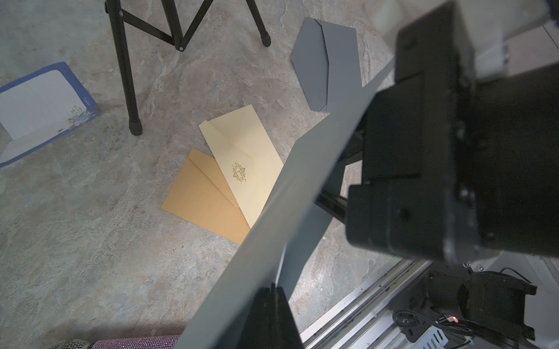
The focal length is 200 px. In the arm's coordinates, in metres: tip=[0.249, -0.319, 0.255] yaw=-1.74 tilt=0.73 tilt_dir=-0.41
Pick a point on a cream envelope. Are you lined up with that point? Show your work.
Cream envelope: pixel (247, 158)
Where the gripper would land if lowered vertically: (240, 252)
Offset right in the picture: about 0.006 m
Offset up in the picture: about 0.152 m
Picture right, in the arm's axes = (cos(yaw), sin(yaw)) = (cos(-1.74), sin(-1.74)) = (-0.168, -0.986)
Picture up, in the arm's axes = (-sin(yaw), cos(yaw)) = (0.986, -0.168)
Move = offset right * picture right + offset up * picture up = 0.006 * (-0.168, -0.986) + 0.152 * (0.986, -0.168) = (0.149, -0.031) m
New position = tip + move = (0.249, -0.319) + (0.149, -0.031) = (0.398, -0.350) m
Length of the move = sqrt(0.149^2 + (-0.031)^2) = 0.152 m
Lined up (within 0.02 m)? 0.152 >= 0.02, so no
